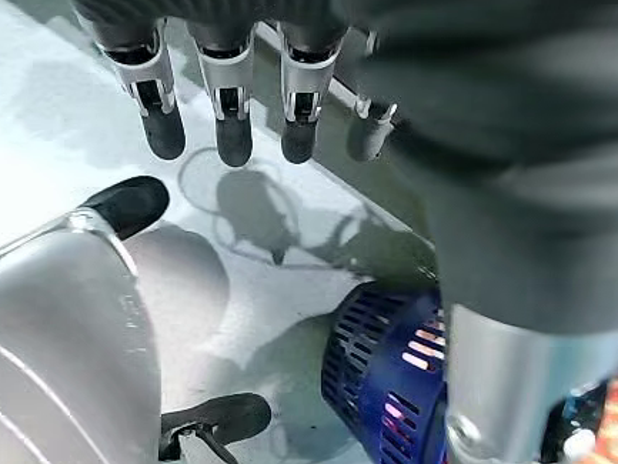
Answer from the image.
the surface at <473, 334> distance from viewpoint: 75mm
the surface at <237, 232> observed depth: 649mm
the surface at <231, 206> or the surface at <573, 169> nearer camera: the surface at <573, 169>
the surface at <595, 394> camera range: 74mm
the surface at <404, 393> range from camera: 462mm
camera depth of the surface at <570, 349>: 68mm
